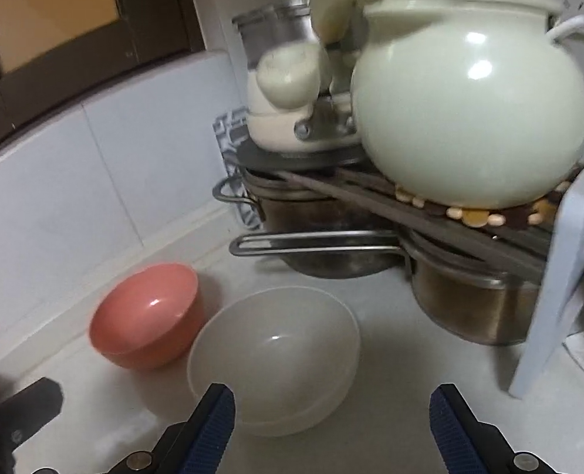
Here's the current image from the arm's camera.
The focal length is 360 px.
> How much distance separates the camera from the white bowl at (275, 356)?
30.1 centimetres.
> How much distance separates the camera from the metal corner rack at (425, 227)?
20.9 centimetres.
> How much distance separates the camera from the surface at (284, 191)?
33.4 centimetres.
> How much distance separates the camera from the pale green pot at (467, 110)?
15.2 centimetres.
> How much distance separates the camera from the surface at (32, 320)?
36.8 centimetres.
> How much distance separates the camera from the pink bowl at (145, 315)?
37.1 centimetres.
